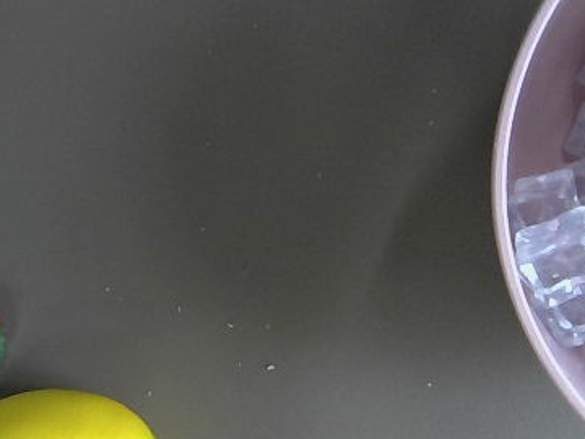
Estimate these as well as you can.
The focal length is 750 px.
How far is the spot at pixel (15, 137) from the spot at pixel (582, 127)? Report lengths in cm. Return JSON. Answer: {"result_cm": 23.3}
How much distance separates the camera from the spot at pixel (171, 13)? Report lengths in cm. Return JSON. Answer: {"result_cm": 31.8}
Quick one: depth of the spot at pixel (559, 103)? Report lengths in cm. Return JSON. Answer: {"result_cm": 28.7}
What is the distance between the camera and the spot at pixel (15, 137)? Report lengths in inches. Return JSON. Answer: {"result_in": 12.8}
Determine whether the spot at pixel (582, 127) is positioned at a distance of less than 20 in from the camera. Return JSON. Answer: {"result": true}
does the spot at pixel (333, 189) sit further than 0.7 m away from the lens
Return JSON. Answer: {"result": false}
